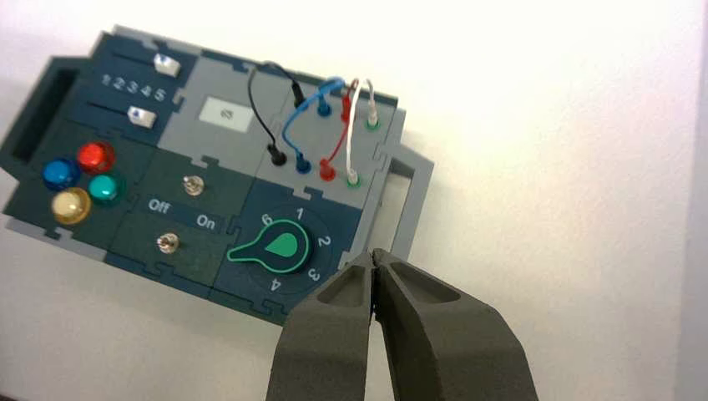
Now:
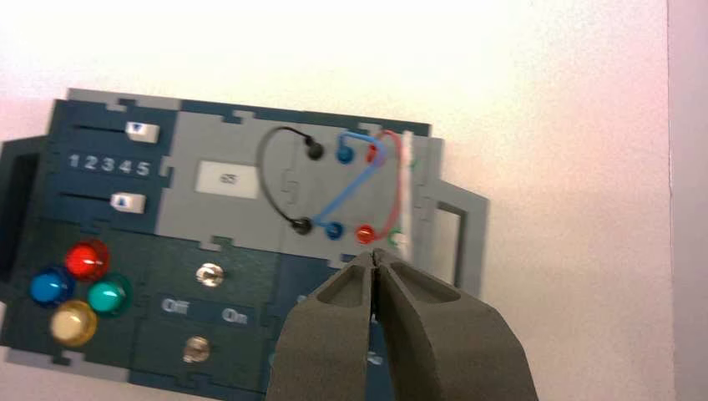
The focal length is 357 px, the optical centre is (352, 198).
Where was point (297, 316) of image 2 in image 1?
on the gripper
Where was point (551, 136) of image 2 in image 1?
[588, 175]
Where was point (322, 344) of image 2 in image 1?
on the gripper
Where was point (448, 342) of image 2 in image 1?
on the gripper
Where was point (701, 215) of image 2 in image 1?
out of view
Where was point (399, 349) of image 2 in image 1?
on the gripper
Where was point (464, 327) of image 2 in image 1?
on the gripper
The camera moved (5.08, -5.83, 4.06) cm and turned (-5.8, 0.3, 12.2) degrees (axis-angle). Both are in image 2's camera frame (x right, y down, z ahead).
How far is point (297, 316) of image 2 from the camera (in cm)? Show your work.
Match in image 1: it moves with the camera, so can't triangulate
Depth ≈ 7.9 cm
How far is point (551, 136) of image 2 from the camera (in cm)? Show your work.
Match in image 1: (588, 175)
Lens distortion: small
Corrected for the turn = (588, 175) rotated by (5.8, -0.3, -12.2) degrees = (576, 89)
Shift in y = 89 - 136 = -47 px
Pixels from centre = 89 - 198 = -109 px
Depth = (focal length * move down - pixels from centre * move ahead) / shift = (357 * (-5.83) - (-109) * 4.06) / (-47) = (-2081.31 - (-442.54)) / (-47) = -1638.77 / (-47) = 34.9 cm
